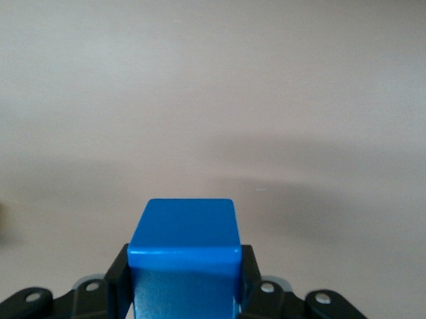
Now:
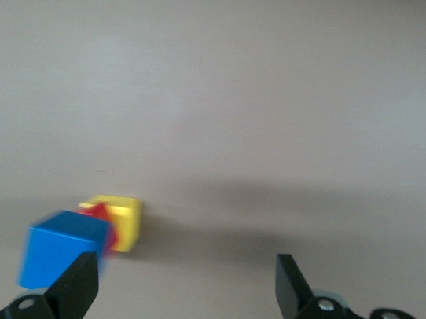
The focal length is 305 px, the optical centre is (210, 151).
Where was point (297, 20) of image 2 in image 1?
[142, 14]
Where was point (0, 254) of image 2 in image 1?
out of view
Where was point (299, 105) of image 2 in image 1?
[149, 107]
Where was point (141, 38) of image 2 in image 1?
out of view
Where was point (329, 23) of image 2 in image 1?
[177, 17]
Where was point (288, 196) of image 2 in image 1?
[142, 200]
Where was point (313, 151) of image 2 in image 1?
[165, 155]
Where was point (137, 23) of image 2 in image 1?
out of view
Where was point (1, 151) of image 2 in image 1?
out of view
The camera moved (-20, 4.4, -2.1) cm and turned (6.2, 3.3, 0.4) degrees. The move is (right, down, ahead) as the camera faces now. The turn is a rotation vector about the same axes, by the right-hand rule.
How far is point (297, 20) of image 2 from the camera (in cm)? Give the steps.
In image 1: (142, 14)
Lens distortion: small
Without the rotation = (142, 14) rotated by (-6.2, -3.3, -0.4) degrees = (126, 51)
Disparity in x = 126 − 297 = -171 px
Pixels from centre = 126 − 210 = -84 px
Depth = (focal length × move right − pixels from centre × move ahead) / disparity = (305 × (-20) − (-84) × (-2.1)) / (-171) = (-6100 − 176.4) / (-171) = -6276.4 / (-171) = 36.7 cm
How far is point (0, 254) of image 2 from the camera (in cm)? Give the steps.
In image 1: out of view, so can't triangulate
Depth ≈ 37.8 cm
